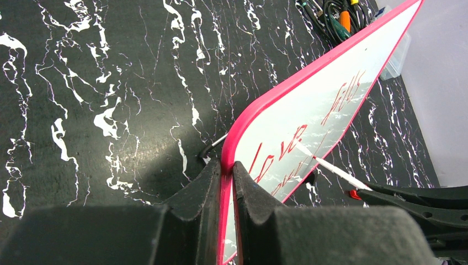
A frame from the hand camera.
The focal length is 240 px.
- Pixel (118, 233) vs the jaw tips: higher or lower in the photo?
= lower
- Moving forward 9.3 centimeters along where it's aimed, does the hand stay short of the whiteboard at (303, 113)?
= no
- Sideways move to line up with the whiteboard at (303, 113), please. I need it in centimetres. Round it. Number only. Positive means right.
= 6
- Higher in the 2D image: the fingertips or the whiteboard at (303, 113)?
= the whiteboard at (303, 113)
